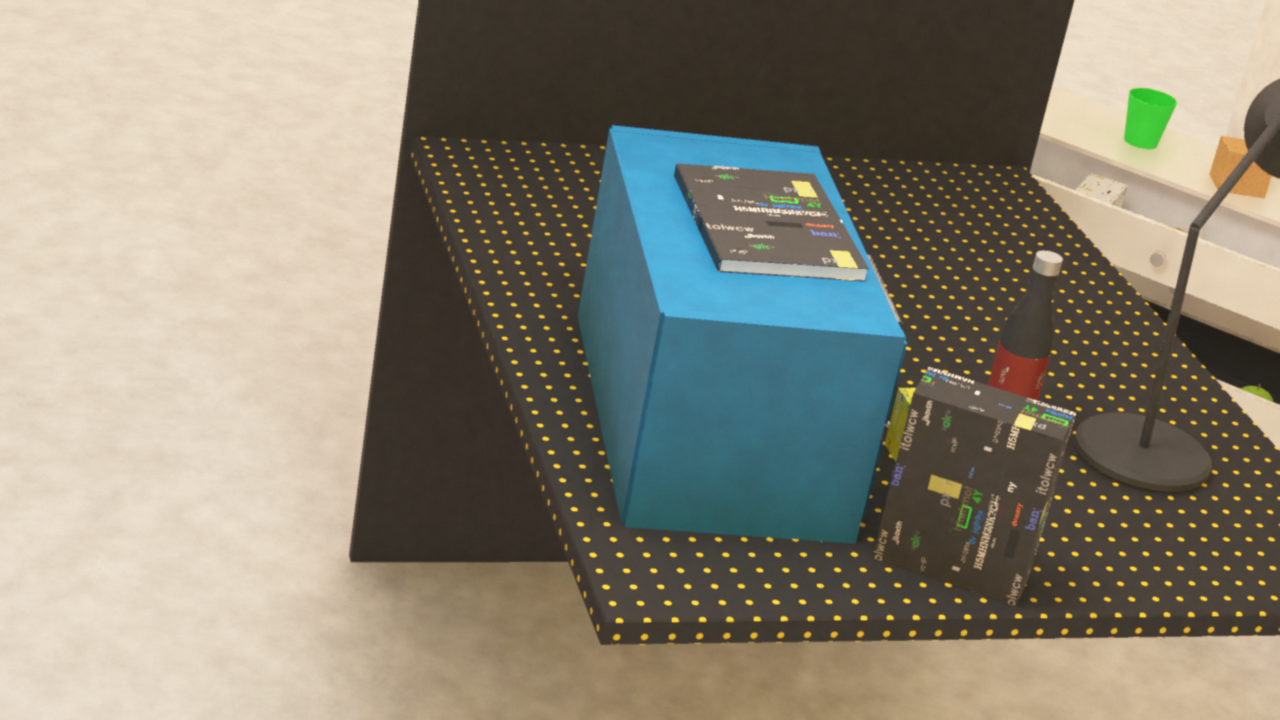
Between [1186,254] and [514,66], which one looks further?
[514,66]

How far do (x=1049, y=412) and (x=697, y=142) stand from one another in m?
0.584

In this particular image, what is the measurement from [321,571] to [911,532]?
1345 millimetres

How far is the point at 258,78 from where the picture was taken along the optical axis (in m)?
5.204

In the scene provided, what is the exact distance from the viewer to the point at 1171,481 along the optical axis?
2721mm

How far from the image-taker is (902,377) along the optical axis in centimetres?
287.7

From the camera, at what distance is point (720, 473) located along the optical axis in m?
2.456

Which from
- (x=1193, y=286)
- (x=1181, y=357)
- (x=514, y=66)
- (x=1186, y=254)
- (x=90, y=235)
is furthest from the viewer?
(x=90, y=235)

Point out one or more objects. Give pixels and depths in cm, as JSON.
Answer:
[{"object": "book", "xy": [769, 223], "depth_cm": 256.0}, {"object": "box", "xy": [972, 485], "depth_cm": 242.3}]

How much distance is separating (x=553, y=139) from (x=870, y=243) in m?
0.475

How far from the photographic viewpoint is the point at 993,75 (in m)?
3.460

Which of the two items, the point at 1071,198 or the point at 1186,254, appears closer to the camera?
the point at 1186,254

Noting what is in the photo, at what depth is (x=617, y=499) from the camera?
8.244ft

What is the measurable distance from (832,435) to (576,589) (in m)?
1.256

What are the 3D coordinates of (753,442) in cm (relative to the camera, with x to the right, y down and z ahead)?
(11.7, 8.5, 244.3)

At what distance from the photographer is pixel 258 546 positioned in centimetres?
360.3

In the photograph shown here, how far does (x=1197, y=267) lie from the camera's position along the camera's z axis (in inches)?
153.02

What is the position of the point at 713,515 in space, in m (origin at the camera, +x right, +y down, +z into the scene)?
(0.077, 0.162, 2.480)
